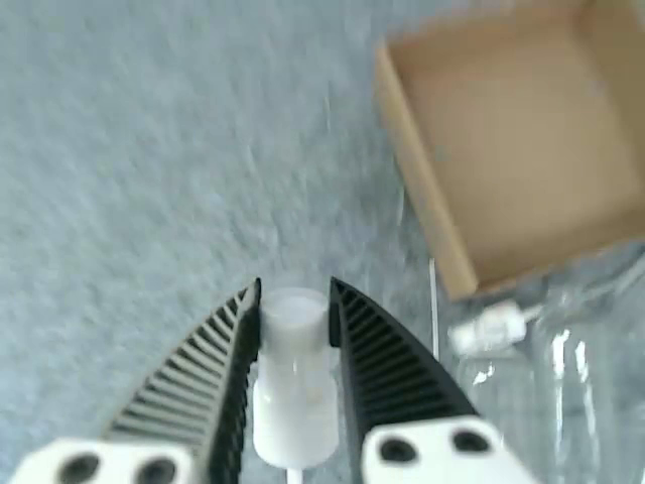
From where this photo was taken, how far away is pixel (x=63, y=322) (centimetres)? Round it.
30

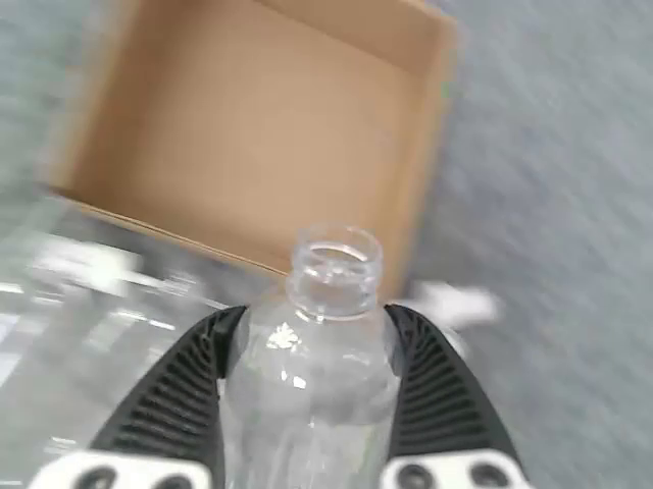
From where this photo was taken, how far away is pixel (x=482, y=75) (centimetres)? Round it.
31

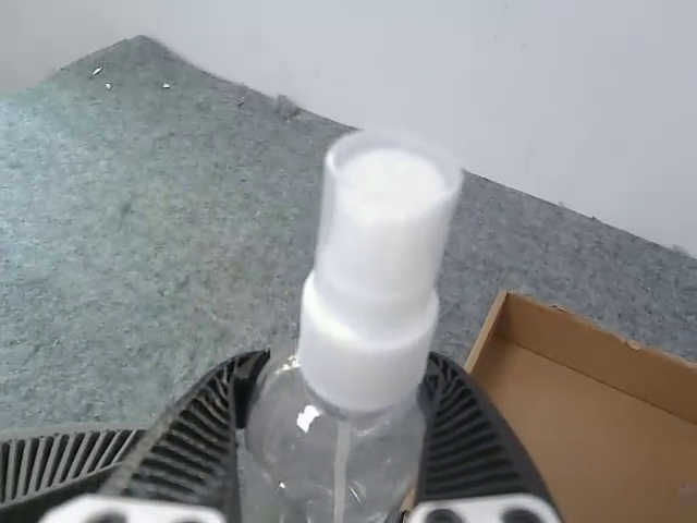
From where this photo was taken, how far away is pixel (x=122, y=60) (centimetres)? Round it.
70

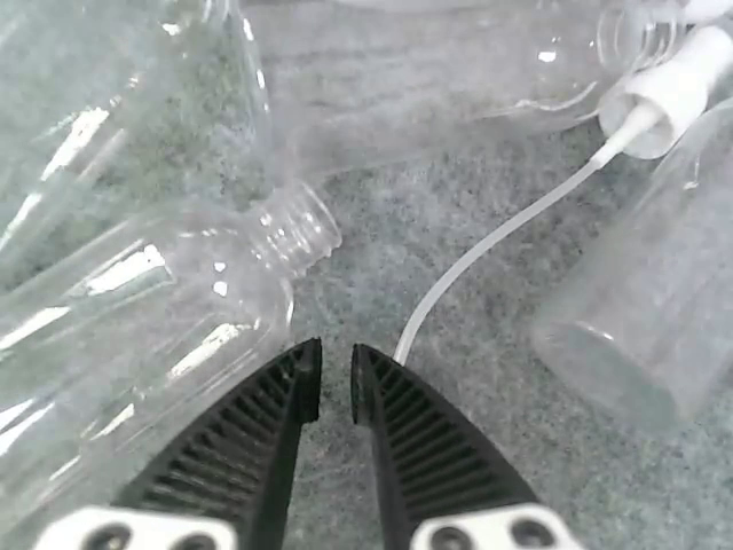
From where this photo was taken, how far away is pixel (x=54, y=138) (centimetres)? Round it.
13

